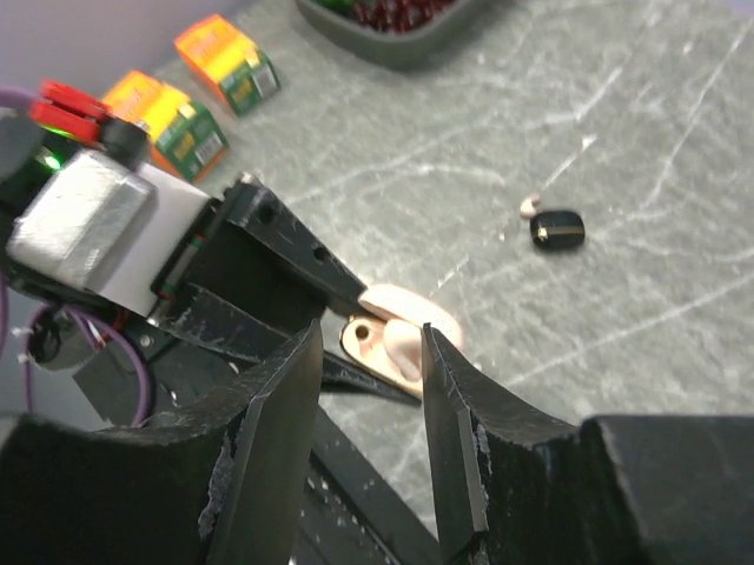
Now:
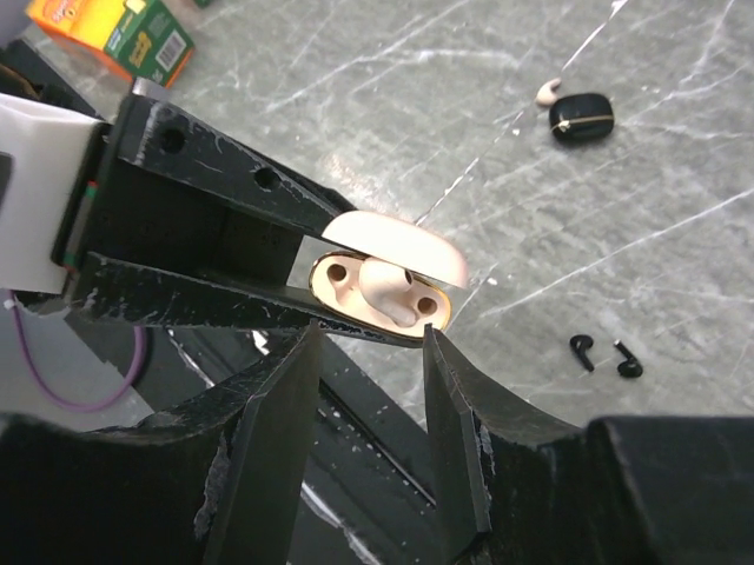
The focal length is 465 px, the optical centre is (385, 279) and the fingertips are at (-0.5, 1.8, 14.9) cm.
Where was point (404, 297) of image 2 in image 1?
[414, 354]
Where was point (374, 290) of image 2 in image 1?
[394, 343]
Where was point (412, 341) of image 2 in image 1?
[414, 398]
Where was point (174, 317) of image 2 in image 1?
[234, 346]
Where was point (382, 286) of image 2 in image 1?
[401, 341]
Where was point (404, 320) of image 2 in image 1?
[412, 374]
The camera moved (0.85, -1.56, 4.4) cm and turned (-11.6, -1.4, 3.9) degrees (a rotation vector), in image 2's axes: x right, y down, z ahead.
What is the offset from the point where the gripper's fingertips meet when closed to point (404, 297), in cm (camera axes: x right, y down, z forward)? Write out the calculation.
In image 1: (414, 354)
Lens distortion: small
Corrected for the turn = (414, 354) rotated by (11.6, 1.4, -3.9) degrees = (427, 257)
Shift in y = 257 - 297 = -40 px
Pixels from centre = 257 - 279 = -22 px
Depth = (focal length · move down - pixels from centre · move ahead) / shift = (465 · (-1.56) - (-22) · 4.4) / (-40) = (-725.4 - (-96.8)) / (-40) = -628.6 / (-40) = 15.7 cm
Right of the camera = (x - centre x) · depth / focal length = (404 - 385) · 15.7 / 465 = 0.6 cm
Down from the camera = (y - centre y) · depth / focal length = (297 - 279) · 15.7 / 465 = 0.6 cm
Offset = (right, down, depth) - fingertips = (0.6, 0.6, 15.7) - (-0.5, 1.8, 14.9) = (1.1, -1.2, 0.8) cm
If I closed now, would that point be between the fingertips? maybe
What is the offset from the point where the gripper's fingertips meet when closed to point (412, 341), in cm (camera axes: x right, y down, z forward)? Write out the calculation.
In image 1: (414, 398)
Lens distortion: small
Corrected for the turn = (414, 398) rotated by (11.6, 1.4, -3.9) degrees = (429, 299)
Shift in y = 299 - 341 = -42 px
Pixels from centre = 299 - 279 = 20 px
Depth = (focal length · move down - pixels from centre · move ahead) / shift = (465 · (-1.56) - 20 · 4.4) / (-42) = (-725.4 - 88) / (-42) = -813.4 / (-42) = 19.4 cm
Right of the camera = (x - centre x) · depth / focal length = (412 - 385) · 19.4 / 465 = 1.1 cm
Down from the camera = (y - centre y) · depth / focal length = (341 - 279) · 19.4 / 465 = 2.6 cm
Offset = (right, down, depth) - fingertips = (1.1, 2.6, 19.4) - (-0.5, 1.8, 14.9) = (1.6, 0.8, 4.5) cm
If I closed now, would that point be between the fingertips? no
